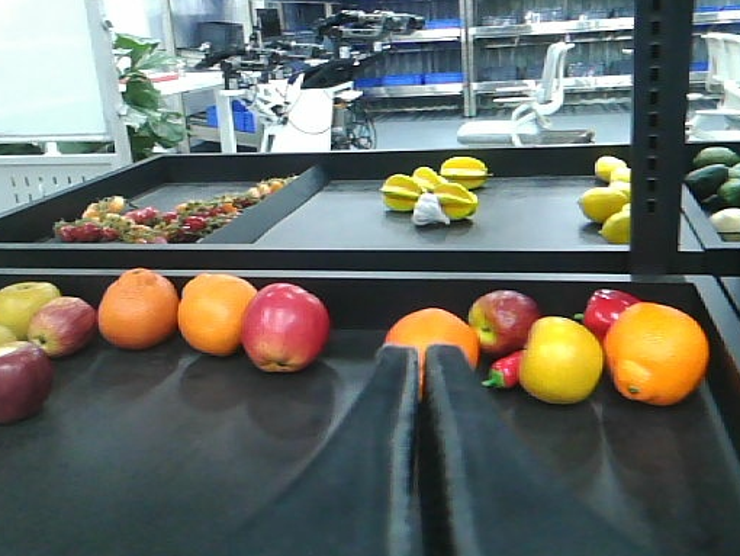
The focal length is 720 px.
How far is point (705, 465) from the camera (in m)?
0.587
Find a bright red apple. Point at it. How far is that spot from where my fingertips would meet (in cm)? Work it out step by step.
Where the fingertips would meet: pixel (425, 397), depth: about 12.0 cm
Bright red apple: pixel (285, 324), depth: about 74.9 cm
Ahead = object depth - fingertip depth = 74.9 - 12.0 = 62.9 cm
Right of the fingertips: about -14.5 cm
Down from the fingertips: about 8.0 cm
Distance = sqrt(ahead^2 + right^2 + down^2) = sqrt(62.9^2 + (-14.5)^2 + 8.0^2) = 65.0 cm
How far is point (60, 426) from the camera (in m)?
0.705
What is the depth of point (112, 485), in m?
0.608
